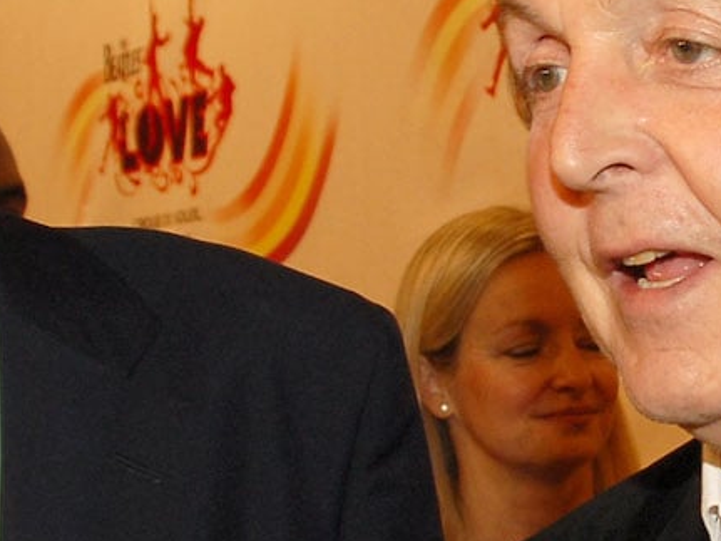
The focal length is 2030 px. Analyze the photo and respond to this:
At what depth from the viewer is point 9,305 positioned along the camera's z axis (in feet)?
6.02

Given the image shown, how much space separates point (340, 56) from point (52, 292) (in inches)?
79.4

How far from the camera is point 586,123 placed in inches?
59.0

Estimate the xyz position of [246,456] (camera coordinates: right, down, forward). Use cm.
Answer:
(-10, 16, 177)

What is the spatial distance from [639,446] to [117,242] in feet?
5.41

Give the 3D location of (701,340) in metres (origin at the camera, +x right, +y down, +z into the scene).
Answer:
(0.24, 0.05, 1.51)

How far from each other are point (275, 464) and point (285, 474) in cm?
1

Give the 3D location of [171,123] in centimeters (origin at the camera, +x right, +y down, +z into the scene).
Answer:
(-41, -32, 439)

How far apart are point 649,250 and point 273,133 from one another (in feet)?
8.42

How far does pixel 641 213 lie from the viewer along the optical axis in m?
1.50

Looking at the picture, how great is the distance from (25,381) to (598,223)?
545mm

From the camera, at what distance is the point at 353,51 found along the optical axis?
3771 mm

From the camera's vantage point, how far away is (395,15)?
364 centimetres

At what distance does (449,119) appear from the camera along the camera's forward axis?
11.6 feet

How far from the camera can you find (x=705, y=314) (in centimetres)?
150

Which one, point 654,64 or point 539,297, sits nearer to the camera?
point 654,64

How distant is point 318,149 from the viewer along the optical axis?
389 cm

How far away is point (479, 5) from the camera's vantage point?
3.41 meters

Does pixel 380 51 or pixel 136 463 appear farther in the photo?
pixel 380 51

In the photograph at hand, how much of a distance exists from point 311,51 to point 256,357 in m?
2.14
